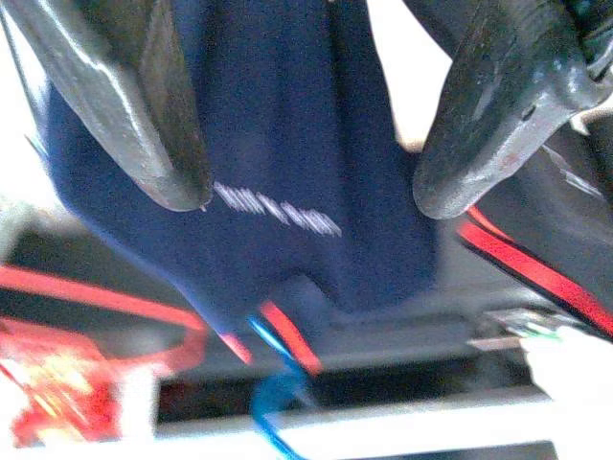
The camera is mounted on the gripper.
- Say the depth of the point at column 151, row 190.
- Around 8.6 cm
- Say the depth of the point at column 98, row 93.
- Around 6.4 cm
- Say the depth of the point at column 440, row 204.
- Around 9.2 cm
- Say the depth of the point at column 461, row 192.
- Around 8.3 cm
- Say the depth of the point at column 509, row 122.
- Around 6.3 cm
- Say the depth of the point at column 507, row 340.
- Around 90.2 cm
